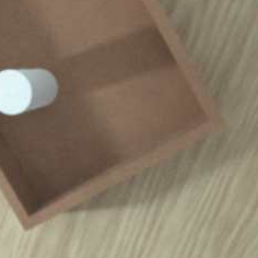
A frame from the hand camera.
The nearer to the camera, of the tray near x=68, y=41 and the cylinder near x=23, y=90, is the cylinder.
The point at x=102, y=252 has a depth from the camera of 336 mm.
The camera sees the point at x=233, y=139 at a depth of 313 mm.
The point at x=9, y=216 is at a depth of 342 mm.
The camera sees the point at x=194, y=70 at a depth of 276 mm.
